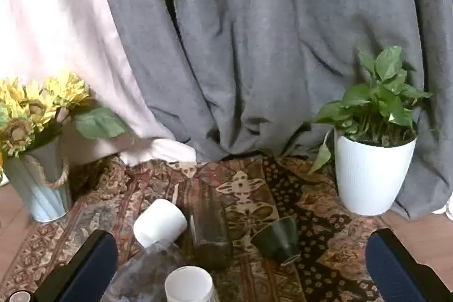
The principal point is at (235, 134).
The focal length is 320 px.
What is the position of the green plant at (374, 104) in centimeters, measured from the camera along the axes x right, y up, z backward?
18.8, 5.4, -41.4
